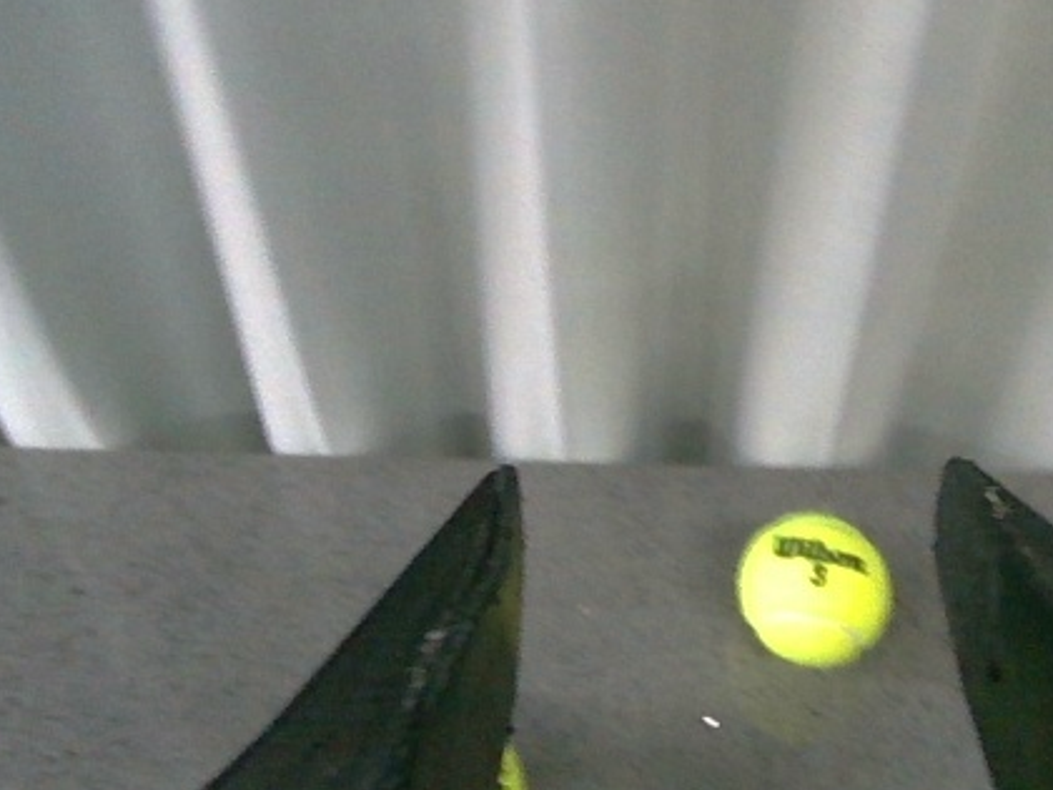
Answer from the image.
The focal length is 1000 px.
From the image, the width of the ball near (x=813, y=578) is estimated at 7cm.
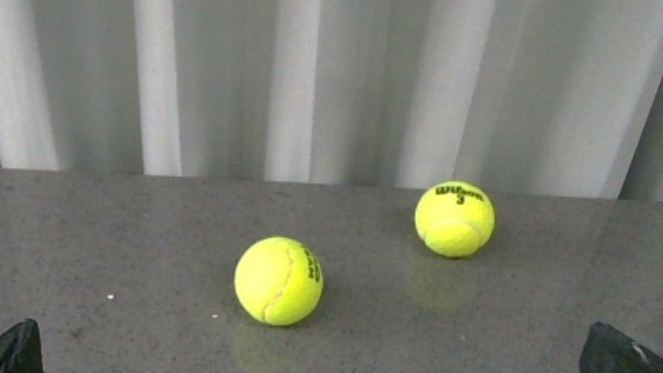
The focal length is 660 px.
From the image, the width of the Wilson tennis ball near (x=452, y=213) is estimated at 7cm.
